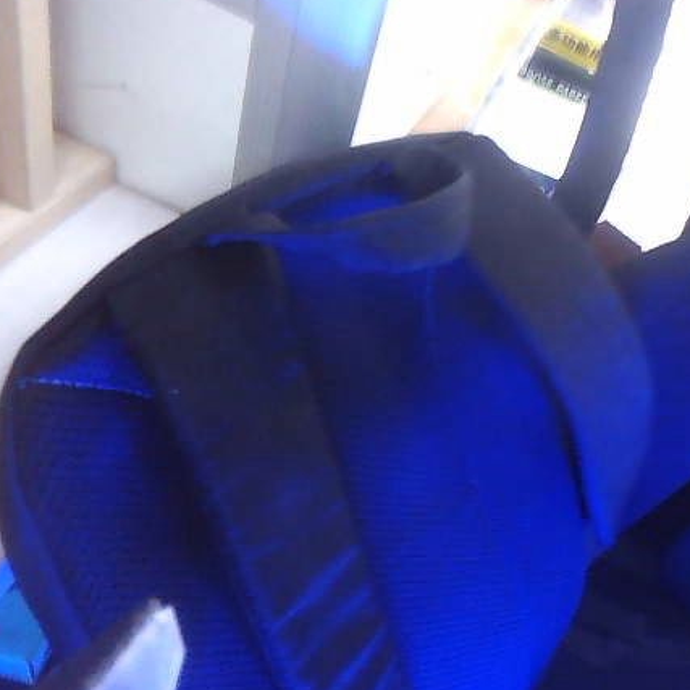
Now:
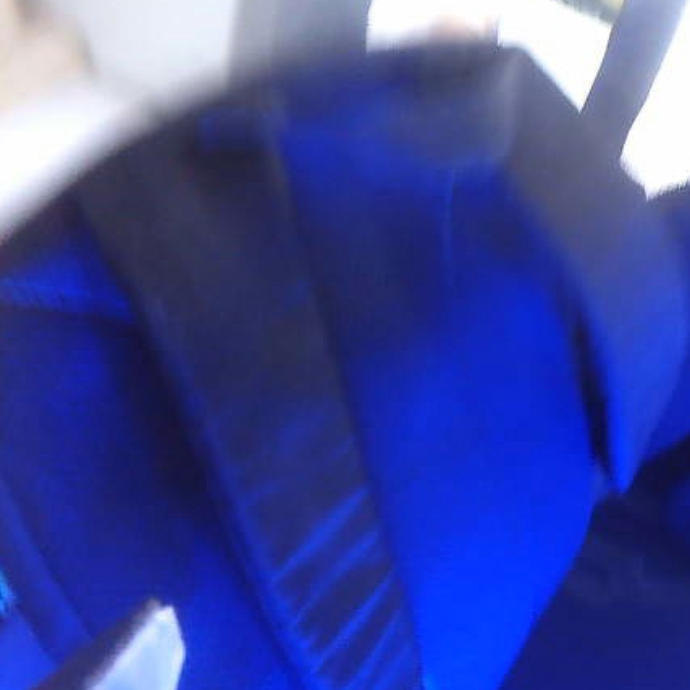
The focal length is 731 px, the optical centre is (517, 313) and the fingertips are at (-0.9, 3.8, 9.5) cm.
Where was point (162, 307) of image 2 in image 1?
[176, 388]
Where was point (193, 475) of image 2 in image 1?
[203, 536]
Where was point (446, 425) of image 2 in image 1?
[436, 486]
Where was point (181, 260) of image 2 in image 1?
[192, 346]
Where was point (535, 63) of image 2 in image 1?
[500, 150]
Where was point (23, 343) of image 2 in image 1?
[58, 418]
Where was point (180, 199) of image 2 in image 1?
[191, 295]
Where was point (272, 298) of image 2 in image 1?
[271, 376]
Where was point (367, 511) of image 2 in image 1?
[362, 565]
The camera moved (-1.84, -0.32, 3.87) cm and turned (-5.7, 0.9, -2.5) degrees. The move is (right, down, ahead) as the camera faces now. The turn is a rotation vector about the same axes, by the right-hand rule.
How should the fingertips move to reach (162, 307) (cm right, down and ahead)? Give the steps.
In image 1: (176, 388)
Lens distortion: small
With the camera's turn undone = (176, 388) rotated by (5.7, -0.9, 2.5) degrees = (162, 300)
Disparity in y = 300 − 307 = -7 px, too small to triangulate
Depth by eye ≈ 20.9 cm
Right of the camera = (x − centre x) × depth ÷ focal length = (162 − 517) × 20.9 ÷ 731 = -10.1 cm
Down from the camera = (y − centre y) × depth ÷ focal length = (307 − 313) × 20.9 ÷ 731 = -0.2 cm
From the fingertips = (right, down, depth) − fingertips = (-10.1, -0.2, 20.9) − (-0.9, 3.8, 9.5) = (-9.2, -4.0, 11.4) cm
Between the fingers? no
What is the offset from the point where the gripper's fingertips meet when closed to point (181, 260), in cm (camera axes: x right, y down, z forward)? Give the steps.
In image 1: (192, 346)
Lens distortion: small
With the camera's turn undone = (192, 346) rotated by (5.7, -0.9, 2.5) degrees = (178, 259)
Disparity in x = 178 − 181 = -3 px, too small to triangulate
Depth by eye ≈ 21.4 cm
Right of the camera = (x − centre x) × depth ÷ focal length = (181 − 517) × 21.4 ÷ 731 = -9.8 cm
Down from the camera = (y − centre y) × depth ÷ focal length = (260 − 313) × 21.4 ÷ 731 = -1.6 cm
From the fingertips = (right, down, depth) − fingertips = (-9.8, -1.6, 21.4) − (-0.9, 3.8, 9.5) = (-8.9, -5.4, 11.9) cm
Between the fingers? no
